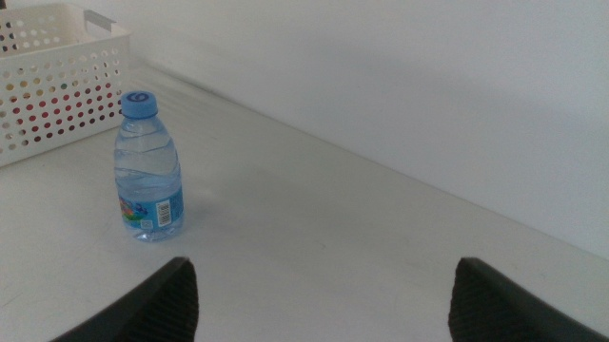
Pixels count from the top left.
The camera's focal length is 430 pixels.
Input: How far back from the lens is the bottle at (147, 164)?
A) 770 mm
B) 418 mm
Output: B) 418 mm
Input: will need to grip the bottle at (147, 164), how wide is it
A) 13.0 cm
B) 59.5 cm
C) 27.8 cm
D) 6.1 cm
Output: D) 6.1 cm
